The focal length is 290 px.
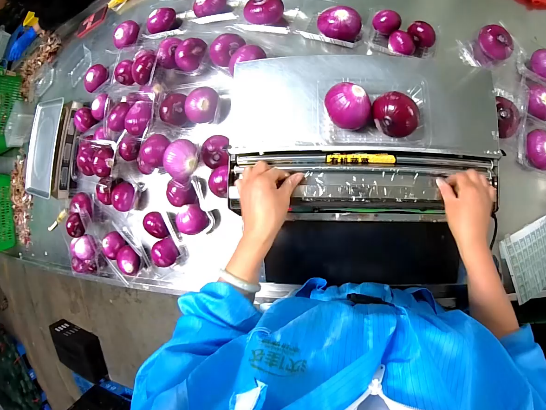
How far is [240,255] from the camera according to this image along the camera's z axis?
1.369ft

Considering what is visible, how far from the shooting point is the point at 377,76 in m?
0.427

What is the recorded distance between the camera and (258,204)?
0.424 meters

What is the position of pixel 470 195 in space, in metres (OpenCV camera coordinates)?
(0.290, -0.019, 0.350)

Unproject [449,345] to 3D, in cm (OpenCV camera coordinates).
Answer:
(15.1, 12.4, 19.3)

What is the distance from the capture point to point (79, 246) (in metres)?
0.681

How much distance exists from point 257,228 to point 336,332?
0.664 feet

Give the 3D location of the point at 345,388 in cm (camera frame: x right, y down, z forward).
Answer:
(4.8, 13.4, 17.2)

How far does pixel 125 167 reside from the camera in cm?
79.1

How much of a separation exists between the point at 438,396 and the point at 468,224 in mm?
279

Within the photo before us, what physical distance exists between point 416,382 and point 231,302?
0.269 meters

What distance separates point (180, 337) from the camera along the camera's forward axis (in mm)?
346

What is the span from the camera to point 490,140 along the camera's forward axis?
1.268 feet

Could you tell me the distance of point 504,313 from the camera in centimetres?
28.8

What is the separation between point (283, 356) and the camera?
0.761 ft
